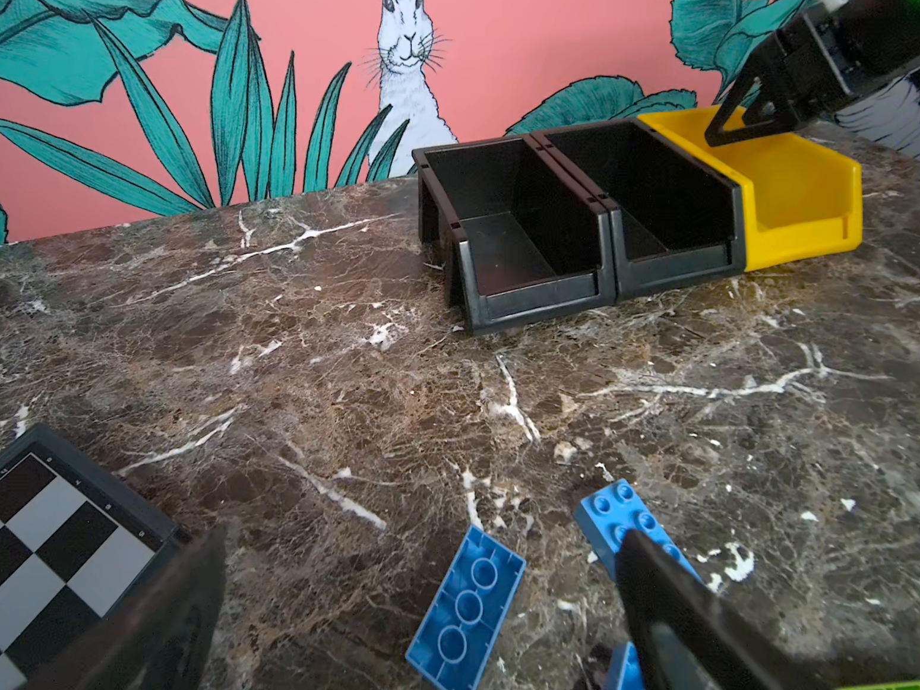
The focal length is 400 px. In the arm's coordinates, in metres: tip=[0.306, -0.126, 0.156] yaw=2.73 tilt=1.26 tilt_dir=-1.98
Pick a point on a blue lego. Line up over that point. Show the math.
Blue lego: at (449, 651)
Spot straight below the gripper: (418, 653)
Error right in the image ~ 0.015 m
Error up in the image ~ 0.001 m
Image right, in the arm's axes = (cos(yaw), sin(yaw)) = (cos(2.73), sin(2.73)) = (-0.916, 0.400)
Image up, in the arm's axes = (-sin(yaw), cos(yaw)) = (-0.400, -0.916)
Move = error right * image right + error up * image up = 0.015 * (-0.916, 0.400) + 0.001 * (-0.400, -0.916) = (-0.014, 0.005) m
Target = tip + move = (0.306, -0.126) + (-0.014, 0.005) = (0.292, -0.121) m
Length of the move = sqrt((-0.014)**2 + 0.005**2) = 0.015 m
Lined up already (within 0.02 m)? 0.015 < 0.02, so yes
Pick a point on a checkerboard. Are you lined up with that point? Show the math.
Checkerboard: at (6, 574)
Spot straight below the gripper: (418, 653)
Error right in the image ~ -0.197 m
Error up in the image ~ 0.029 m
Image right, in the arm's axes = (cos(yaw), sin(yaw)) = (cos(2.73), sin(2.73)) = (-0.916, 0.400)
Image up, in the arm's axes = (-sin(yaw), cos(yaw)) = (-0.400, -0.916)
Move = error right * image right + error up * image up = -0.197 * (-0.916, 0.400) + 0.029 * (-0.400, -0.916) = (0.169, -0.105) m
Target = tip + move = (0.306, -0.126) + (0.169, -0.105) = (0.475, -0.231) m
Length of the move = sqrt(0.169**2 + (-0.105)**2) = 0.199 m
Lined up (within 0.02 m)? 0.199 >= 0.02, so no
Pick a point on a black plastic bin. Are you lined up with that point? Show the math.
Black plastic bin: at (520, 230)
Spot straight below the gripper: (418, 653)
Error right in the image ~ 0.113 m
Error up in the image ~ 0.331 m
Image right, in the arm's axes = (cos(yaw), sin(yaw)) = (cos(2.73), sin(2.73)) = (-0.916, 0.400)
Image up, in the arm's axes = (-sin(yaw), cos(yaw)) = (-0.400, -0.916)
Move = error right * image right + error up * image up = 0.113 * (-0.916, 0.400) + 0.331 * (-0.400, -0.916) = (-0.236, -0.258) m
Target = tip + move = (0.306, -0.126) + (-0.236, -0.258) = (0.070, -0.384) m
Length of the move = sqrt((-0.236)**2 + (-0.258)**2) = 0.350 m
Lined up (within 0.02 m)? 0.350 >= 0.02, so no
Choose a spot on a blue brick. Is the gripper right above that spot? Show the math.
Blue brick: at (612, 512)
Spot straight below the gripper: (418, 653)
Error right in the image ~ 0.108 m
Error up in the image ~ 0.056 m
Image right, in the arm's axes = (cos(yaw), sin(yaw)) = (cos(2.73), sin(2.73)) = (-0.916, 0.400)
Image up, in the arm's axes = (-sin(yaw), cos(yaw)) = (-0.400, -0.916)
Move = error right * image right + error up * image up = 0.108 * (-0.916, 0.400) + 0.056 * (-0.400, -0.916) = (-0.121, -0.008) m
Target = tip + move = (0.306, -0.126) + (-0.121, -0.008) = (0.185, -0.134) m
Length of the move = sqrt((-0.121)**2 + (-0.008)**2) = 0.121 m
Lined up (within 0.02 m)? 0.121 >= 0.02, so no
